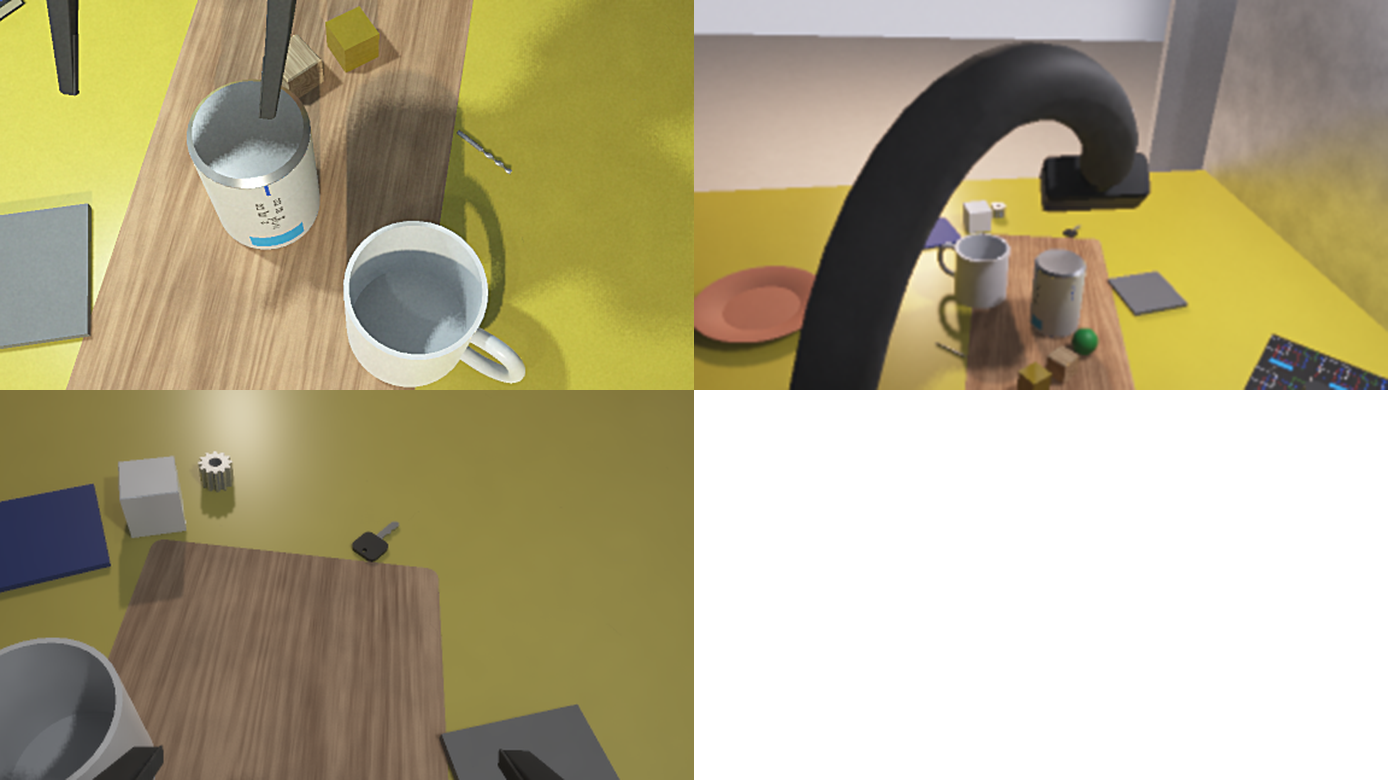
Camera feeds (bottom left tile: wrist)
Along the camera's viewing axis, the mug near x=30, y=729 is 11.9 inches out.
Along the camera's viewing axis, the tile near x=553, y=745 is 13.3 inches out.
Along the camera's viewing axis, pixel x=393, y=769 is 12.8 inches out.
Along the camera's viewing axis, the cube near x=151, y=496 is 15.3 inches out.
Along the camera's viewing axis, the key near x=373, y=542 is 17.0 inches out.
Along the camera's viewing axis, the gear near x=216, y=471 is 17.4 inches out.
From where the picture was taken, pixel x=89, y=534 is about 16.1 inches away.
